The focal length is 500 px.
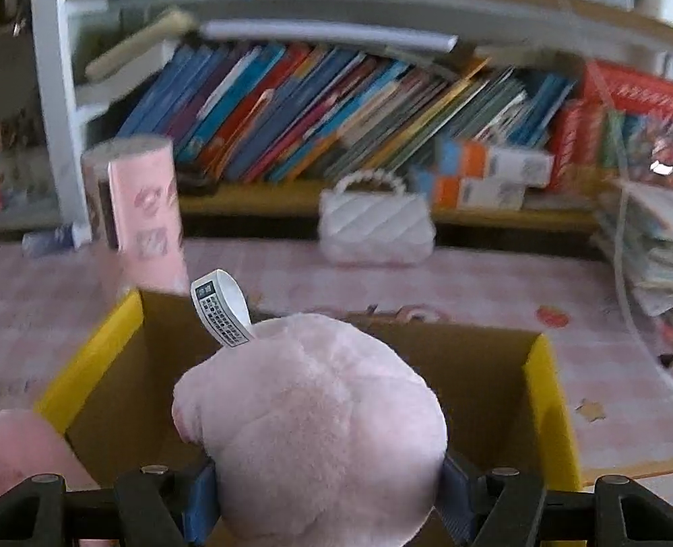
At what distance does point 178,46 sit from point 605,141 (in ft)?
2.02

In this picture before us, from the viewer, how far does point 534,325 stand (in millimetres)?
470

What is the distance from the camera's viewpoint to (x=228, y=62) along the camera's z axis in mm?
595

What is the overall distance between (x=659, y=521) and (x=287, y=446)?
0.08m

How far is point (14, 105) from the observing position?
786 millimetres

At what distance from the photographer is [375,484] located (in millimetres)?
101

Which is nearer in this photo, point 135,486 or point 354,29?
point 135,486

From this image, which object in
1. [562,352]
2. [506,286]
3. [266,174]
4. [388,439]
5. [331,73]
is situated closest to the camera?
[388,439]

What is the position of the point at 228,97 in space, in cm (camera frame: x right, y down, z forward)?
(-13.7, -23.0, 61.4)

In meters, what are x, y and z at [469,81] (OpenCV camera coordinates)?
(0.168, -0.248, 0.598)

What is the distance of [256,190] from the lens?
653 millimetres

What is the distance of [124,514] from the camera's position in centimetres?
7.2

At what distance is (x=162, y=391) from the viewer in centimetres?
31.3

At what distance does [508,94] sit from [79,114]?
54.9cm

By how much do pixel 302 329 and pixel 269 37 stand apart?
52.8cm

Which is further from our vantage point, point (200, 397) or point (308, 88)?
point (308, 88)

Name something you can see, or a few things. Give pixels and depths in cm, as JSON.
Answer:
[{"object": "box", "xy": [481, 366], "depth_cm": 26.9}, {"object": "white label", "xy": [218, 312], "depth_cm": 12.3}, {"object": "pale pink plush toy", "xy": [326, 447], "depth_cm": 10.2}]

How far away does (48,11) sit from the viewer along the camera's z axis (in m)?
0.47
